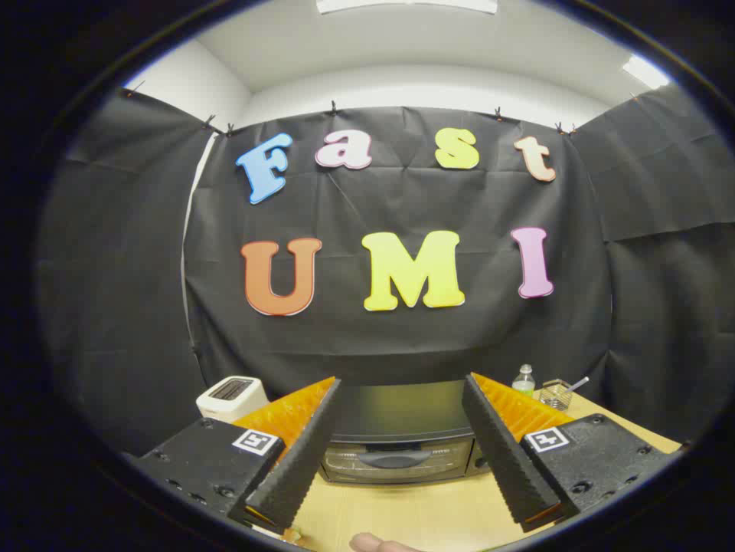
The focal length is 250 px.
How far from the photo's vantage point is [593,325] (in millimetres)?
704

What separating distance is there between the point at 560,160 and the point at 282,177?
4.555ft

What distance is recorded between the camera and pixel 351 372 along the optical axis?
30.77 inches

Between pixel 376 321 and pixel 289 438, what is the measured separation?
753 millimetres

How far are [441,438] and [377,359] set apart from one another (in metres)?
0.502

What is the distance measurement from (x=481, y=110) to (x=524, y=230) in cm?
91.2

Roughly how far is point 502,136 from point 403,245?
0.924 meters

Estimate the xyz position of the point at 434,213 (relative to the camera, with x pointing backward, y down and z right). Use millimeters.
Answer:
(-885, -274, 249)

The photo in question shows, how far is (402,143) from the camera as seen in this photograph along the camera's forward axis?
940mm

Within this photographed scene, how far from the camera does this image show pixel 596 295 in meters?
0.720

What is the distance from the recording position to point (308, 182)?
0.923 meters

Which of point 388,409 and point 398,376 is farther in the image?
point 398,376

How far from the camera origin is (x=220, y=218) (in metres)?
0.875

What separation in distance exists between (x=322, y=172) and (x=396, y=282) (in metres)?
0.599

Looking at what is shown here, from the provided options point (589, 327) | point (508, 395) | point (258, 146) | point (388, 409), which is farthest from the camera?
point (258, 146)

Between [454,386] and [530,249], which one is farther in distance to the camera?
[530,249]

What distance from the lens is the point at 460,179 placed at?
0.901 m

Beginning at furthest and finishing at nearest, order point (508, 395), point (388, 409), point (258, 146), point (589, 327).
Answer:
point (258, 146), point (589, 327), point (388, 409), point (508, 395)

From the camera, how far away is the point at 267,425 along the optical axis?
0.081 metres

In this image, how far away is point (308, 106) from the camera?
1.012m

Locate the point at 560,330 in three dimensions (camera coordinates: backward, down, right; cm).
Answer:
(-73.4, 25.0, 75.9)

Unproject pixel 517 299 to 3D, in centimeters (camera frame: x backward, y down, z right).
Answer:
(-76.8, 9.7, 53.6)

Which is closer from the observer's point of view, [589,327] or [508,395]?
[508,395]
